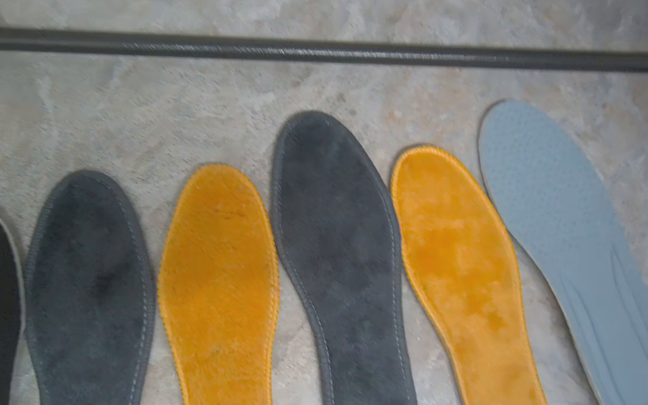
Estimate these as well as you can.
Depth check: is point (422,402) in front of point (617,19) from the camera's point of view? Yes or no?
yes

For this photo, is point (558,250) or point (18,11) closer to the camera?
point (18,11)

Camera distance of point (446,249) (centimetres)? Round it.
27 cm

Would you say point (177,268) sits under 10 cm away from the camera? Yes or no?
no

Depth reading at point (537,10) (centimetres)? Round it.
33 cm

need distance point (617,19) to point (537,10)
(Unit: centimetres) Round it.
7 cm

